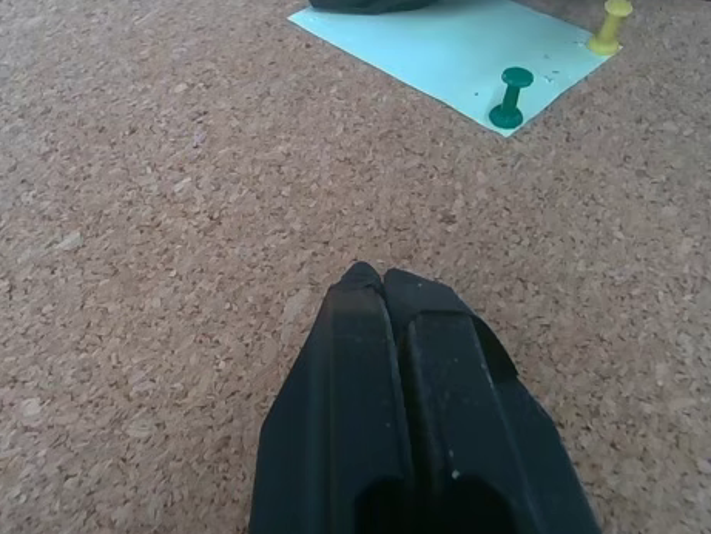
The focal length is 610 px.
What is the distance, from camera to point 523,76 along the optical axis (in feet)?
0.42

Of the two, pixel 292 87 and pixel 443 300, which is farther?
pixel 292 87

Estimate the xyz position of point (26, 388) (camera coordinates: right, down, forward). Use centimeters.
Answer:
(-5.3, 2.0, 9.7)

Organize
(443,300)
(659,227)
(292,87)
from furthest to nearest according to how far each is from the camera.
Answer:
1. (292,87)
2. (659,227)
3. (443,300)

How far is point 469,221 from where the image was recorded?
0.385 ft

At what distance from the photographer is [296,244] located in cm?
11.5

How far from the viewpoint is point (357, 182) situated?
0.408 ft

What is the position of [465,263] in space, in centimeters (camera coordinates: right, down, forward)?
(2.0, -0.1, 11.1)

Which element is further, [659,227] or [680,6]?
[680,6]

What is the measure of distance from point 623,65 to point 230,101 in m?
0.10

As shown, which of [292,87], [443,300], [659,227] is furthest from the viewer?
[292,87]

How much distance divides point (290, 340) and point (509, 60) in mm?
94

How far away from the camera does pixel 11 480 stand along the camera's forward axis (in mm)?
88

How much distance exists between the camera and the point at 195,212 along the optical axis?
4.73 inches

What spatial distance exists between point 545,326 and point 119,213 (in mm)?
84

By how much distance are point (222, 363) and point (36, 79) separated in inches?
4.04

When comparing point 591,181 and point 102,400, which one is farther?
point 591,181

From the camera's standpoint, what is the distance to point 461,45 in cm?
15.4

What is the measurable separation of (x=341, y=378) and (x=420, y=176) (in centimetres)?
6.7

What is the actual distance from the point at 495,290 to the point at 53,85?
12.1 centimetres

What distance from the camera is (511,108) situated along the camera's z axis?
13.4cm

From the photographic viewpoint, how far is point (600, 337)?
0.10 meters

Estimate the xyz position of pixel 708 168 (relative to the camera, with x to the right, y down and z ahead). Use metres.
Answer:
(0.072, -0.020, 0.125)
